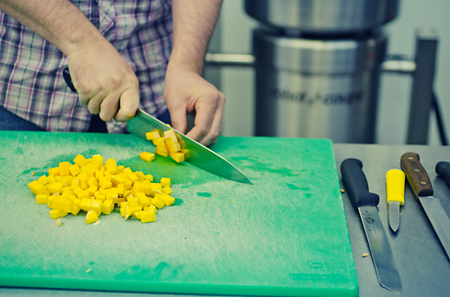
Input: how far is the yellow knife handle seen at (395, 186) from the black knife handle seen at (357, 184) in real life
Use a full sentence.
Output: From the black knife handle seen at (357, 184) to the yellow knife handle seen at (395, 186) it is 5.8 centimeters.
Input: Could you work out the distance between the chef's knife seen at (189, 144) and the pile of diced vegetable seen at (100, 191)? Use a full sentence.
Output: The distance separating the chef's knife seen at (189, 144) and the pile of diced vegetable seen at (100, 191) is roughly 17.5 centimeters.
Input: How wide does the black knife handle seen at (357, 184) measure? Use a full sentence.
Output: The estimated width of the black knife handle seen at (357, 184) is 3.2 centimeters.
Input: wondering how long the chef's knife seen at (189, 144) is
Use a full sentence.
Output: The longest measurement of the chef's knife seen at (189, 144) is around 33.8 centimeters.
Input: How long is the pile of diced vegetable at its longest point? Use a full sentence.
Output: Judging from the image, the pile of diced vegetable is about 20.6 centimeters long.
